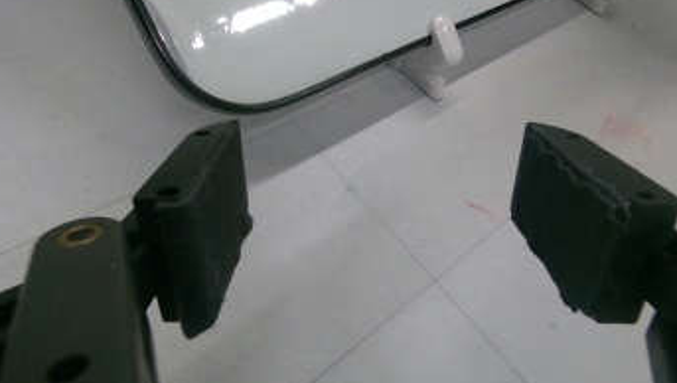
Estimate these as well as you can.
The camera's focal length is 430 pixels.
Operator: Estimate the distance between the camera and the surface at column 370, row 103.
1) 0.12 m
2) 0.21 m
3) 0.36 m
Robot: 2
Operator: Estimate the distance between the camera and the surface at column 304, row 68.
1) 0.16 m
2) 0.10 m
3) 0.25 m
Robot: 1
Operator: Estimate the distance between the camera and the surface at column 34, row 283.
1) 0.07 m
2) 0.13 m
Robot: 1
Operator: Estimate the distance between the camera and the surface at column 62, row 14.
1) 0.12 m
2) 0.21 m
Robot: 2
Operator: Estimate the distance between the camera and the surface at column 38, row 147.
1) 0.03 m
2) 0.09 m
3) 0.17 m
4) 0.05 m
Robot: 3
